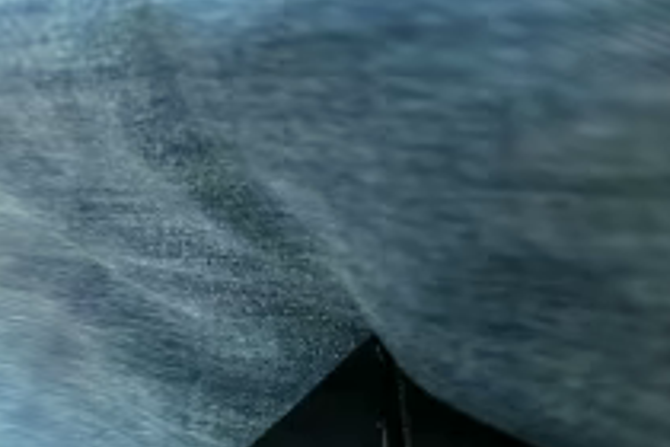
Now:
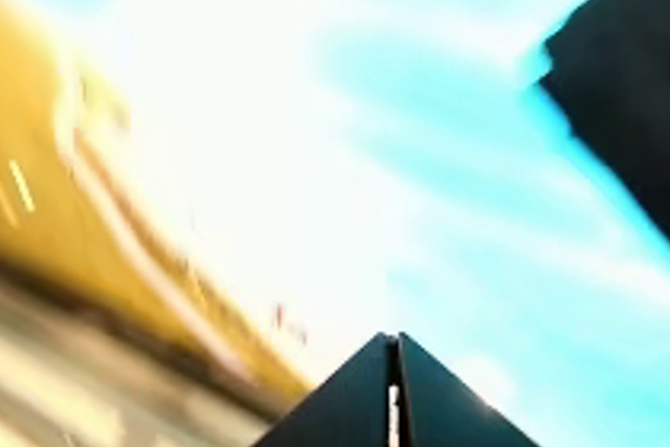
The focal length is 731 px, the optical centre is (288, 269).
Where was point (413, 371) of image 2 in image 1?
on the gripper
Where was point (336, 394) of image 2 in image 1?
on the gripper
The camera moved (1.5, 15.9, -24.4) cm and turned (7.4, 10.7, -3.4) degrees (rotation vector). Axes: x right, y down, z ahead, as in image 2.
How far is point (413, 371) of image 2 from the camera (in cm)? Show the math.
In image 1: it moves with the camera, so can't triangulate
Depth ≈ 14.1 cm
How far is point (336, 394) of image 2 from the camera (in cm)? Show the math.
In image 1: it moves with the camera, so can't triangulate
Depth ≈ 13.0 cm
